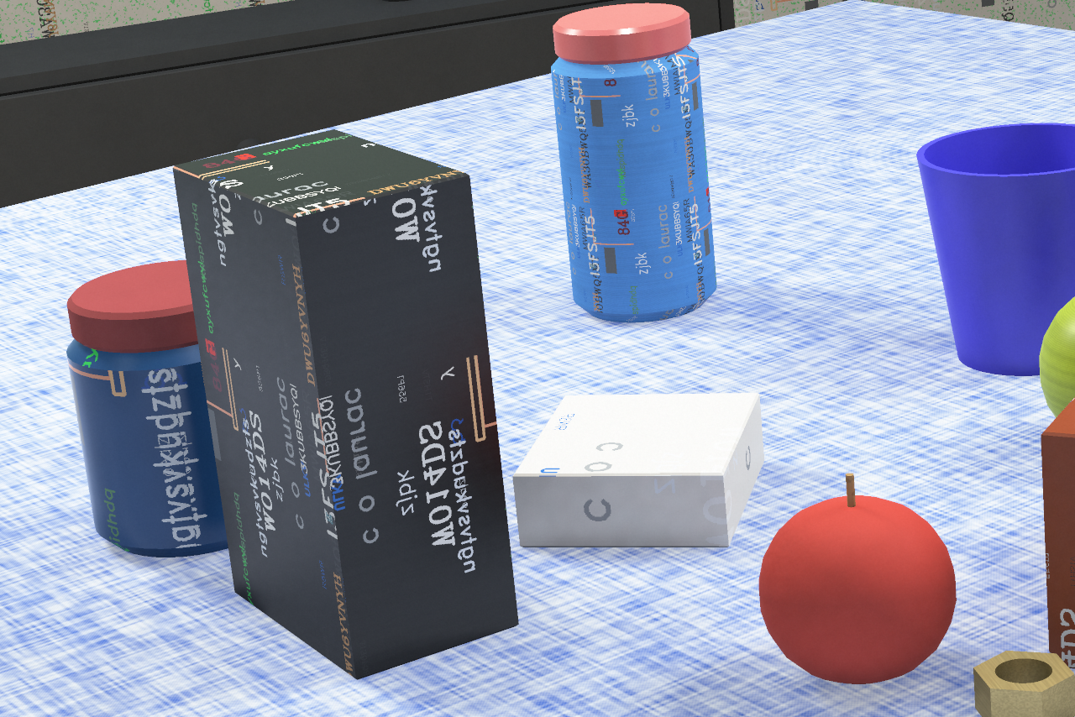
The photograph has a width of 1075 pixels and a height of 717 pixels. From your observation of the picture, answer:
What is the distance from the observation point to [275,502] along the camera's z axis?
847mm

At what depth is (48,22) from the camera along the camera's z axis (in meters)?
3.955

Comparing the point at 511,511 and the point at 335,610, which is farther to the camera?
the point at 511,511

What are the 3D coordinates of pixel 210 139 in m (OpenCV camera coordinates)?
(-0.275, -0.184, 2.167)

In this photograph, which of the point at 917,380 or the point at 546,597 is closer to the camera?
the point at 546,597

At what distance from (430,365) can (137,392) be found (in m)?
0.148

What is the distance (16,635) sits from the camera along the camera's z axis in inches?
34.88

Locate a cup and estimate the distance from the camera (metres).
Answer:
[1003,237], 1.009 metres

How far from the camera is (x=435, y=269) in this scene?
0.805 metres

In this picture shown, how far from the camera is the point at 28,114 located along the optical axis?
6.941 ft

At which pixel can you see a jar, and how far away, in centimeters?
(633, 162), 112.0 centimeters

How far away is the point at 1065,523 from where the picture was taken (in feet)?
2.517

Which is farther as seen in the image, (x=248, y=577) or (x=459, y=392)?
(x=248, y=577)

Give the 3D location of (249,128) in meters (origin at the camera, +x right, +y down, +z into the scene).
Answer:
(-0.243, -0.193, 2.174)

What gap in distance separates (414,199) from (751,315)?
37.4 centimetres

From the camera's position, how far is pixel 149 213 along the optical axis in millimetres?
1422

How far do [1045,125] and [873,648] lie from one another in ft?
1.222

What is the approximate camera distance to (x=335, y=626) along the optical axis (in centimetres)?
82.8

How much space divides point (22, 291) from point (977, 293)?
511mm
